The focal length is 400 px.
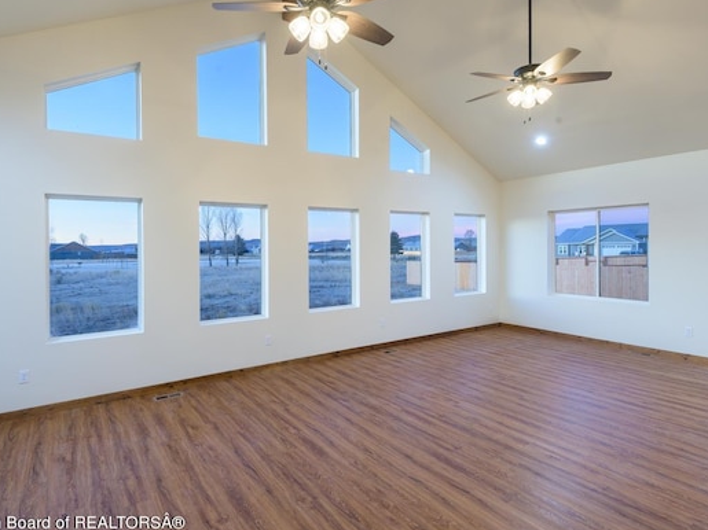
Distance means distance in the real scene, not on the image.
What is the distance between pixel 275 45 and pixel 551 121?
12.8ft

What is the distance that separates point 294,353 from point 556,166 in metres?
5.17

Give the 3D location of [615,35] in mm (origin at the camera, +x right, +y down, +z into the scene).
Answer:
(2624, -2323, 4040)

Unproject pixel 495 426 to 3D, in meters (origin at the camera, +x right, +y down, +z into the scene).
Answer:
(1.20, 1.38, 3.48)

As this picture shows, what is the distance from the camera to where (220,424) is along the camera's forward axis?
3476 millimetres

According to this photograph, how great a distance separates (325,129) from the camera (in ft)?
18.2

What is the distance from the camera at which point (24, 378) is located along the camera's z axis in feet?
11.8

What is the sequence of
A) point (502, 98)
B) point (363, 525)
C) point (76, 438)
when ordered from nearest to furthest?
point (363, 525) → point (76, 438) → point (502, 98)

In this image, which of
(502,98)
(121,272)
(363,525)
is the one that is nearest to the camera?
(363,525)

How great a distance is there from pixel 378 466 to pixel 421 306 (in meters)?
3.93

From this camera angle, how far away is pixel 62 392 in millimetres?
3762

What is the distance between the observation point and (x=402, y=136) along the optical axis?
6.46 m

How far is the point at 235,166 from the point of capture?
4.72 meters

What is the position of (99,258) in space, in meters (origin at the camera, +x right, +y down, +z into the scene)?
(-2.68, -0.07, 4.11)

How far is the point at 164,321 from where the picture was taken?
431 centimetres

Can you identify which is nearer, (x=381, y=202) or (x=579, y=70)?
(x=579, y=70)

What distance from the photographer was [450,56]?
515 centimetres

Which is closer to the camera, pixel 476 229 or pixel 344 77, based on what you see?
pixel 344 77

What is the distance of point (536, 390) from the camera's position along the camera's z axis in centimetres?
434

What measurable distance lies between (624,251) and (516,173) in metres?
2.16

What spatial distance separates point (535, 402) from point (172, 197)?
4341 mm

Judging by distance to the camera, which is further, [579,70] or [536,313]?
[536,313]

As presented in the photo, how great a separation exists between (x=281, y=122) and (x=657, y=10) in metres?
3.98
